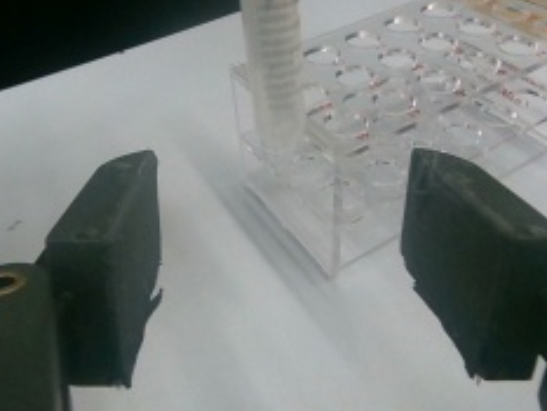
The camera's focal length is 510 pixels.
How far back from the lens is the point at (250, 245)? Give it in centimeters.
Roughly 25.0 cm from the viewpoint.
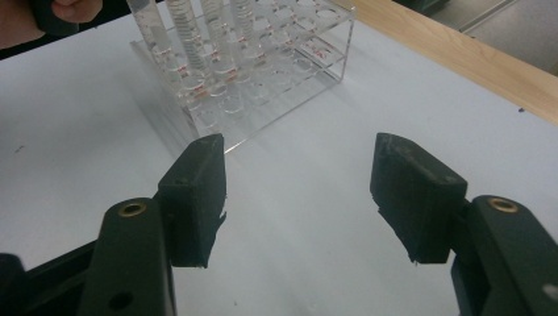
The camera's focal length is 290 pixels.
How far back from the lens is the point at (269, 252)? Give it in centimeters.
Roughly 18.9 cm from the viewpoint.
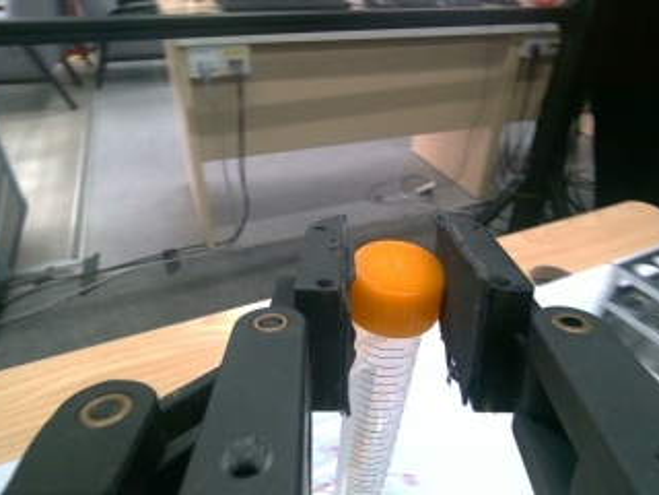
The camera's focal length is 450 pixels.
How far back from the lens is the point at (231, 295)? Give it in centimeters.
Roughly 141.9 cm from the viewpoint.
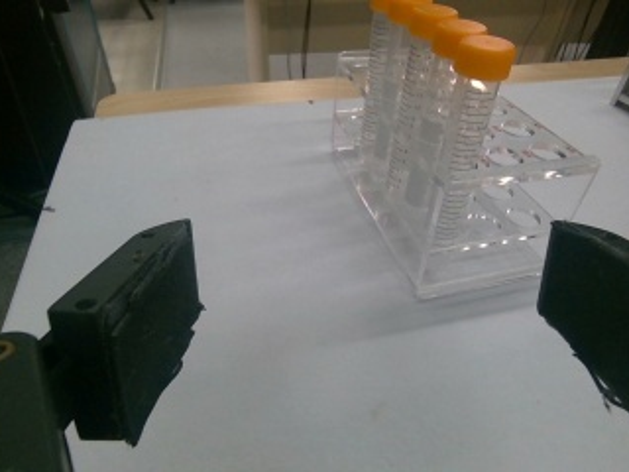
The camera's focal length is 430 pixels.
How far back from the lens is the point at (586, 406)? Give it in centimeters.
Roughly 17.8 cm from the viewpoint.
